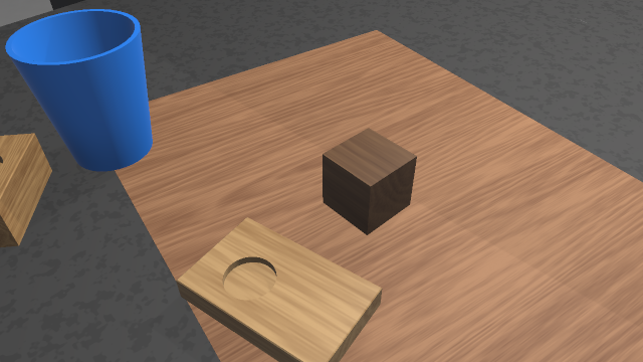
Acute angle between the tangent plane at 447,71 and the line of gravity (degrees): 89
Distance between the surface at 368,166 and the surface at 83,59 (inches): 6
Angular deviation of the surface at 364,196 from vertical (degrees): 0
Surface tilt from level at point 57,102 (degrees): 82
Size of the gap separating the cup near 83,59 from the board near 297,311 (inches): 4
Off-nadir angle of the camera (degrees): 49
